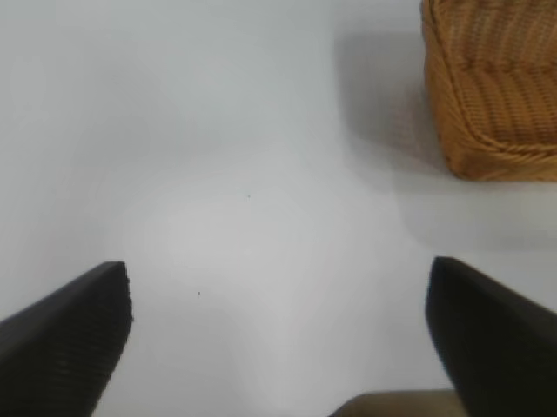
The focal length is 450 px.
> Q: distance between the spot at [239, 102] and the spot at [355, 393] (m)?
about 0.284 metres
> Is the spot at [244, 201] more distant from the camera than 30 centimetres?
yes
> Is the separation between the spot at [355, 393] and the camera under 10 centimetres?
no
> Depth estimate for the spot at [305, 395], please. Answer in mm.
about 319 millimetres
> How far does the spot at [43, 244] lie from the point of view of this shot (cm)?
about 36.4 centimetres
